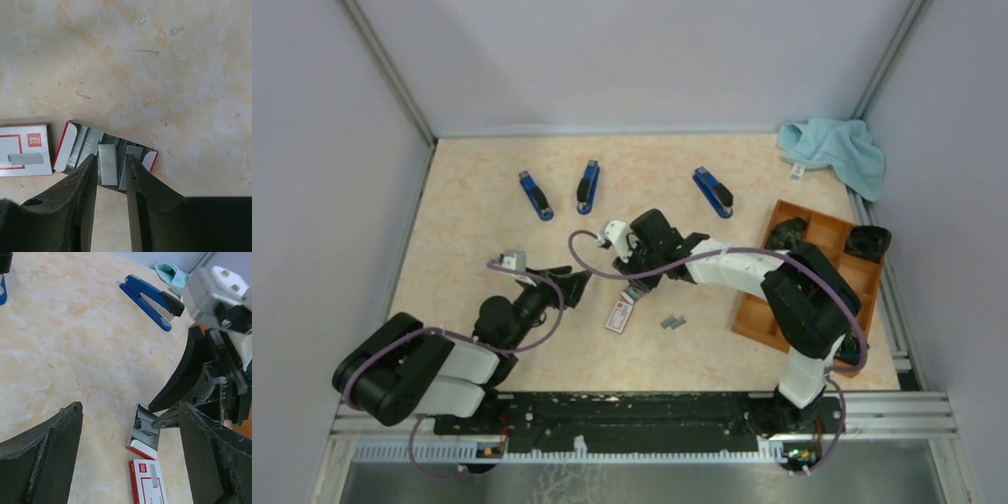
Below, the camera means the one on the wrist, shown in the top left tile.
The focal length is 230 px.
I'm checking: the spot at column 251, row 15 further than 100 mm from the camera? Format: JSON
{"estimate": true}
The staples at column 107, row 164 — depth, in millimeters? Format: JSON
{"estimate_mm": 170}
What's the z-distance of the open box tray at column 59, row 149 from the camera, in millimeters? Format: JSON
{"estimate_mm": 167}
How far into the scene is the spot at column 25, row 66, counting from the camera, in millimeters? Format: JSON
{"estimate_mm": 164}
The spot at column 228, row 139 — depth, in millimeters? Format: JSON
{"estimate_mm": 180}
